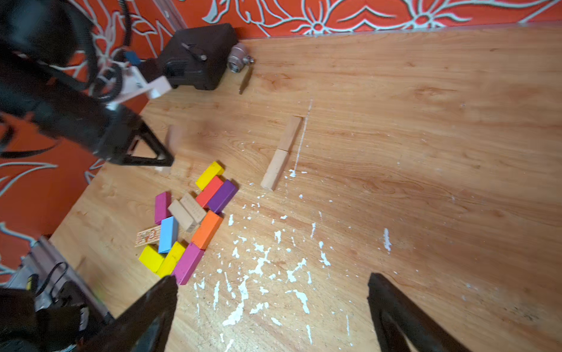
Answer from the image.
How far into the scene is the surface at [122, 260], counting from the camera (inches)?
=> About 16.0 in
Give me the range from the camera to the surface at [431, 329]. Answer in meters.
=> About 0.066 m
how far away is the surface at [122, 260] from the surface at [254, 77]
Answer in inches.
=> About 19.6 in
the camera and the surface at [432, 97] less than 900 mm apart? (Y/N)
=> Y
